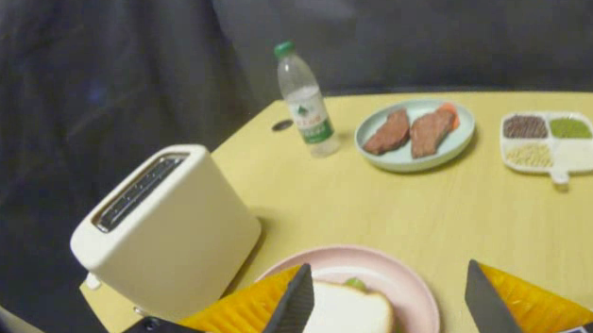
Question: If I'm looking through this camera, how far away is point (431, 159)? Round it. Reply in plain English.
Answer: Seen from the camera, point (431, 159) lies at a depth of 16 inches.

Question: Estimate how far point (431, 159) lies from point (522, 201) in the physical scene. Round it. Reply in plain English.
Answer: The distance from point (522, 201) to point (431, 159) is 6 inches.

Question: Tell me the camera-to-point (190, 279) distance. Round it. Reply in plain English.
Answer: The distance from the camera to point (190, 279) is 12 inches.

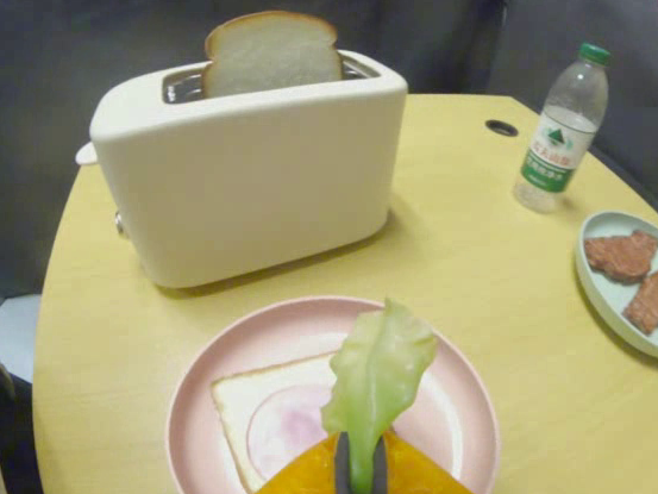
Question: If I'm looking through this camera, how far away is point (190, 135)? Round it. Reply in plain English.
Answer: Seen from the camera, point (190, 135) lies at a depth of 8 inches.

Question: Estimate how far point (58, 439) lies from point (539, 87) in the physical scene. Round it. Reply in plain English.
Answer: The distance from point (539, 87) to point (58, 439) is 36 inches.

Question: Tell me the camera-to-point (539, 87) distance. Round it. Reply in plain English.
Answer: The distance from the camera to point (539, 87) is 25 inches.

